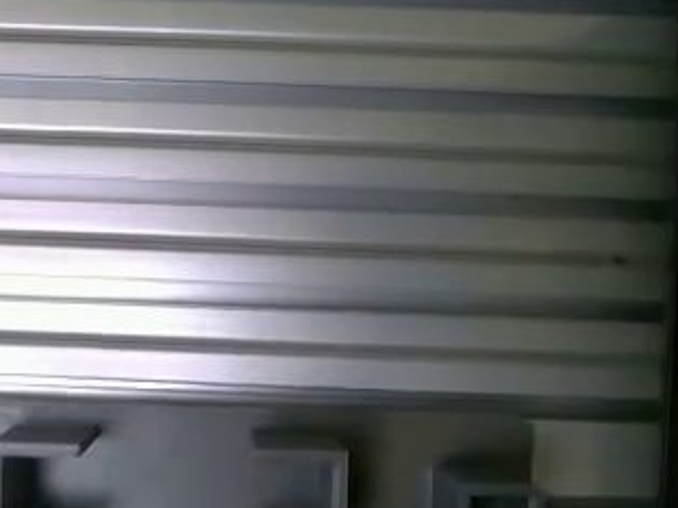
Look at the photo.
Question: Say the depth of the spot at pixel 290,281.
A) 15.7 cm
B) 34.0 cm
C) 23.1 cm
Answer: B) 34.0 cm

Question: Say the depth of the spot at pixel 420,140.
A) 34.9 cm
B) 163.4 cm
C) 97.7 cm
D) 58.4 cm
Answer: A) 34.9 cm

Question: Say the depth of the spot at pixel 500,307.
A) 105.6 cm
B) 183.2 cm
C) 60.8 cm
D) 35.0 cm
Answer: D) 35.0 cm

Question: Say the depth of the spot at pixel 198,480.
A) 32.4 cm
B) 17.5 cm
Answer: A) 32.4 cm

